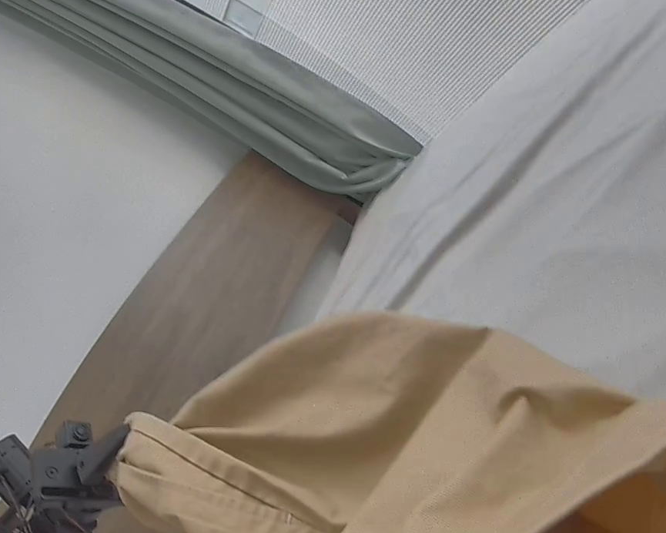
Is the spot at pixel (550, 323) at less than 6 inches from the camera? No.
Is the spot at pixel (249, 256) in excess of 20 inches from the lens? Yes.
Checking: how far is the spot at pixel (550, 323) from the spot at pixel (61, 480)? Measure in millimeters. About 441 millimeters.
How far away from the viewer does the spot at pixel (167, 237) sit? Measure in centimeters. About 120 centimeters.
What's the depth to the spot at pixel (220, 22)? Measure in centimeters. About 132 centimeters.
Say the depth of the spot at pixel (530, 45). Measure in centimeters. About 102 centimeters.
